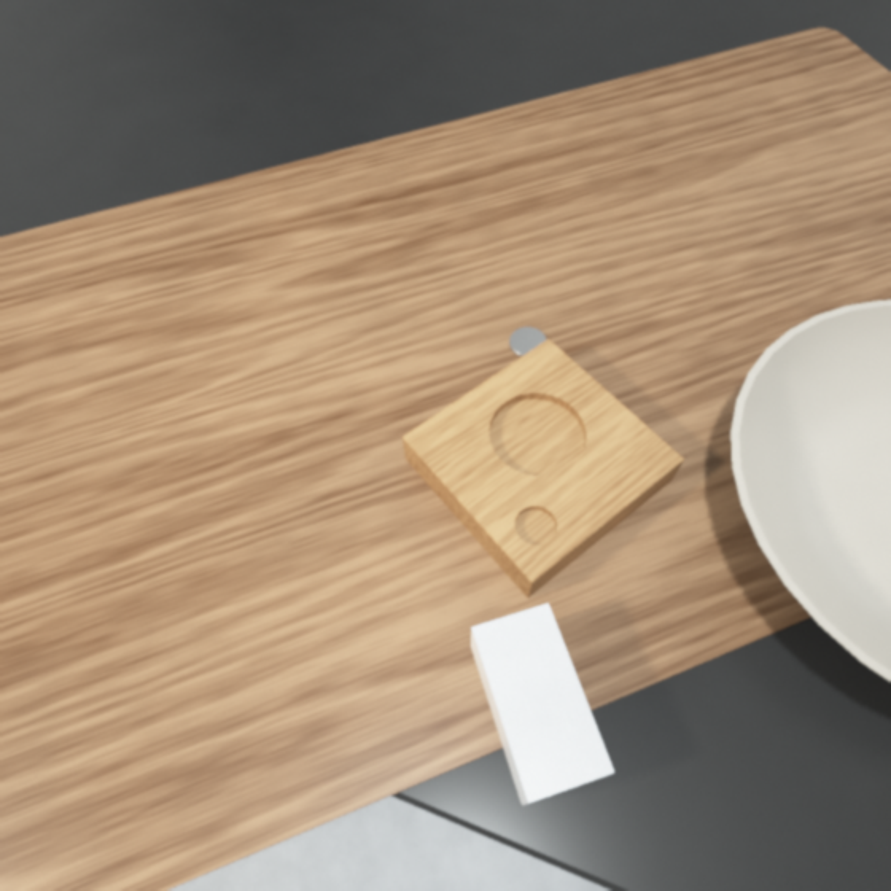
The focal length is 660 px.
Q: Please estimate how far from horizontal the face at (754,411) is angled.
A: 53°
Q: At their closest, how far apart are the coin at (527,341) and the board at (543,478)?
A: 5 mm
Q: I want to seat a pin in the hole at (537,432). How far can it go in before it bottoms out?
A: 5 mm
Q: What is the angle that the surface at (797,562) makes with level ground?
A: 37°
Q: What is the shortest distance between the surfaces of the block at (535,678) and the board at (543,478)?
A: 11 mm
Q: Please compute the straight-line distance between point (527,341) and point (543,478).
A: 87 mm
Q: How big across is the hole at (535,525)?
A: 17 mm
